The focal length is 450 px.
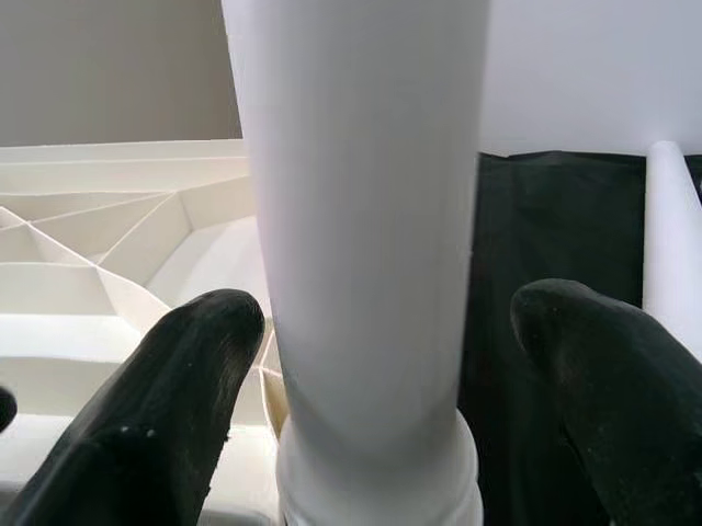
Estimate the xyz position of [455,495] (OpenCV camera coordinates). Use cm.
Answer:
(2.2, 5.1, 9.5)

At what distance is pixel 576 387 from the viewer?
77 millimetres

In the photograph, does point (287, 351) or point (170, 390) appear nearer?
point (170, 390)

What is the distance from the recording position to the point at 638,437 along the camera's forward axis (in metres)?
0.061

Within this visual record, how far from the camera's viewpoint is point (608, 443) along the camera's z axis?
0.067m

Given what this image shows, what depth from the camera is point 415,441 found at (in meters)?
0.088

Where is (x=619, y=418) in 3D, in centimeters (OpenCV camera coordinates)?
(4.0, 2.4, 6.5)

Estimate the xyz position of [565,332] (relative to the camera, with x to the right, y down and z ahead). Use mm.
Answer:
(40, 14, 83)

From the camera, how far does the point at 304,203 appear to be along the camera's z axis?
0.220 feet

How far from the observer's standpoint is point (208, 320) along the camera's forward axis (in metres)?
0.079

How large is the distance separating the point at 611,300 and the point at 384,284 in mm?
45

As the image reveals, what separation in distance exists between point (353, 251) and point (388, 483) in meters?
0.050

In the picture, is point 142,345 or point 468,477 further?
point 468,477

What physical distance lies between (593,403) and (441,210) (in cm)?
4.0

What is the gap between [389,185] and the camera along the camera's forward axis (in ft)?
0.207

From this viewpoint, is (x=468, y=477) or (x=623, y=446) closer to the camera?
(x=623, y=446)

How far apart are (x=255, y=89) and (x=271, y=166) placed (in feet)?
0.037

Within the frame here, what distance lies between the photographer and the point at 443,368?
0.285 feet

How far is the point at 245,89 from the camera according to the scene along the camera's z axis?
6.9cm
